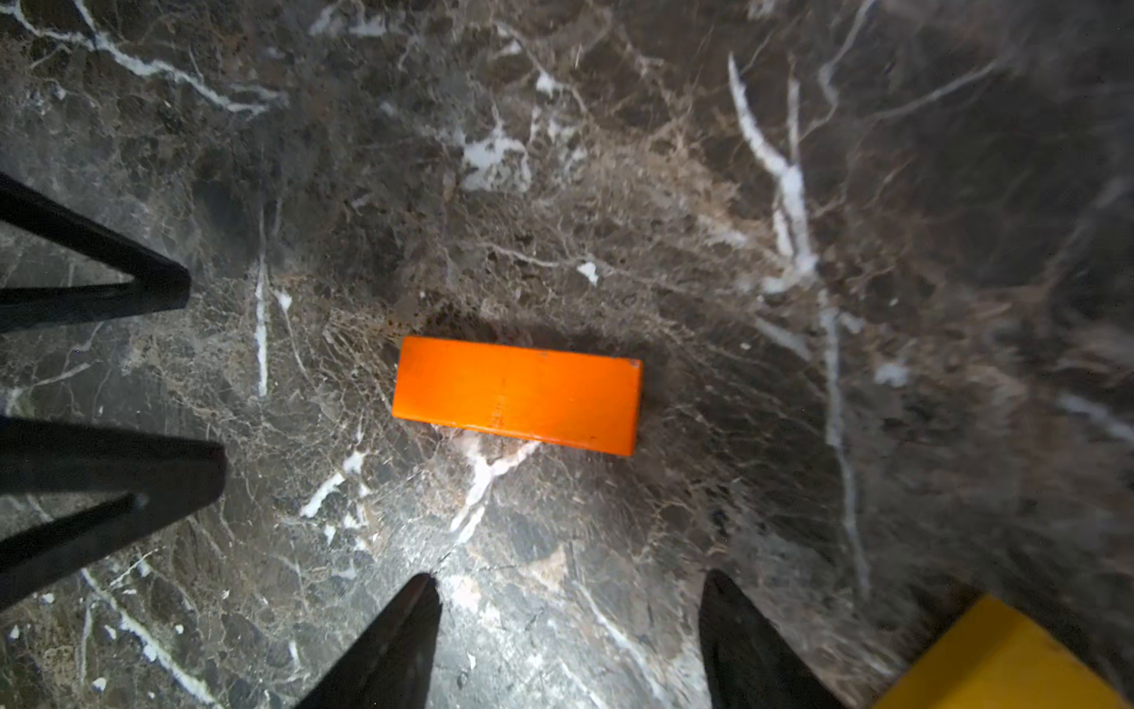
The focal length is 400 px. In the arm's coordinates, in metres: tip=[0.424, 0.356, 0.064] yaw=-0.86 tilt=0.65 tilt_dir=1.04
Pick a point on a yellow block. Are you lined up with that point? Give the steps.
Yellow block: at (994, 663)
Spot straight below the gripper: (595, 539)
Error right in the image ≈ 0.103 m
Error up in the image ≈ -0.017 m
Image right, in the arm's axes = (cos(yaw), sin(yaw)) = (cos(-0.86), sin(-0.86)) = (0.652, -0.758)
Image up, in the arm's axes = (-sin(yaw), cos(yaw)) = (0.758, 0.652)
Move = error right × image right + error up × image up = 0.103 × (0.652, -0.758) + (-0.017) × (0.758, 0.652) = (0.054, -0.089) m
Goal = tip + move = (0.424, 0.356) + (0.054, -0.089) = (0.478, 0.267) m
Length of the move = √(0.054² + (-0.089)²) = 0.104 m
Lined up (within 0.02 m)? 0.104 ≥ 0.02, so no
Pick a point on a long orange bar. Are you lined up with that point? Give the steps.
Long orange bar: at (541, 394)
Spot straight below the gripper: (595, 539)
Error right in the image ≈ -0.016 m
Error up in the image ≈ 0.046 m
Image right, in the arm's axes = (cos(yaw), sin(yaw)) = (cos(-0.86), sin(-0.86)) = (0.652, -0.758)
Image up, in the arm's axes = (-sin(yaw), cos(yaw)) = (0.758, 0.652)
Move = error right × image right + error up × image up = -0.016 × (0.652, -0.758) + 0.046 × (0.758, 0.652) = (0.024, 0.042) m
Goal = tip + move = (0.424, 0.356) + (0.024, 0.042) = (0.448, 0.398) m
Length of the move = √(0.024² + 0.042²) = 0.048 m
Lined up (within 0.02 m)? 0.048 ≥ 0.02, so no
